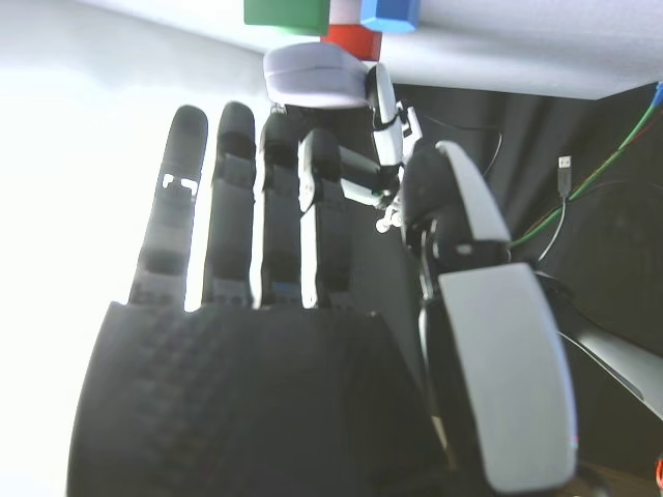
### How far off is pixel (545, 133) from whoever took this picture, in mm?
It's about 908mm away.

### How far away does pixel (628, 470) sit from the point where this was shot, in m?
Somewhere near 1.026m.

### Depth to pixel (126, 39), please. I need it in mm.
Roughly 453mm from the viewpoint.

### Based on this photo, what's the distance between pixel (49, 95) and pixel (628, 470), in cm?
About 162.0cm, straight-line.

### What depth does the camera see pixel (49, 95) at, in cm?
Maybe 41.0cm.

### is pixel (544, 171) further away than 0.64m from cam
Yes

